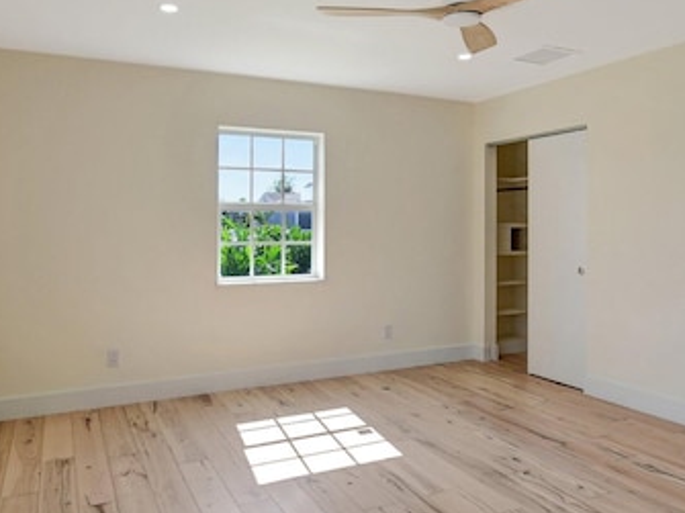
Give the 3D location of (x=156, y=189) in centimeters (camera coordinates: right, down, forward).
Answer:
(-140, -52, 436)

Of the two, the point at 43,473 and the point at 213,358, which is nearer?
the point at 43,473

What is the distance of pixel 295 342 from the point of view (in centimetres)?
495

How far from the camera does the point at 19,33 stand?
11.6 feet

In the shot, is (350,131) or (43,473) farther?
(350,131)

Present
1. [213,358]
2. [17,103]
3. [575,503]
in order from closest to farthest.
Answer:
[575,503] < [17,103] < [213,358]

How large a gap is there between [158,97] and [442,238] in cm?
288

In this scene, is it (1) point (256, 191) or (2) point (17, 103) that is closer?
(2) point (17, 103)

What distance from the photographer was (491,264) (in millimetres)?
5654

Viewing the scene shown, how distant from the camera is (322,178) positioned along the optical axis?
4.98 metres

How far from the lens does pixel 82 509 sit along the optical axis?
2850mm

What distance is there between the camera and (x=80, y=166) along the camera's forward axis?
412 cm

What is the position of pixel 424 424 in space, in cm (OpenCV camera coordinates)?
(54, 108, 398)

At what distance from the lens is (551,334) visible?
5018 millimetres

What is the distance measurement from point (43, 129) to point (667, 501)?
14.2 feet

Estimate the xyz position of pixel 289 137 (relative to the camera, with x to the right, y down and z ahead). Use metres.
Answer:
(-0.46, -1.04, 4.93)

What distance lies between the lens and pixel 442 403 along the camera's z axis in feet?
14.5

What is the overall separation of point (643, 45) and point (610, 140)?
74 centimetres

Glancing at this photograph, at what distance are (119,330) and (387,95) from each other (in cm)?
300

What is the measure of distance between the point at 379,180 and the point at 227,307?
5.70ft

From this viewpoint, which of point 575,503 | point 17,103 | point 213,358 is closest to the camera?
point 575,503

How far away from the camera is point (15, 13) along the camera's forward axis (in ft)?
10.4

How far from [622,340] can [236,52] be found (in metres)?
3.46
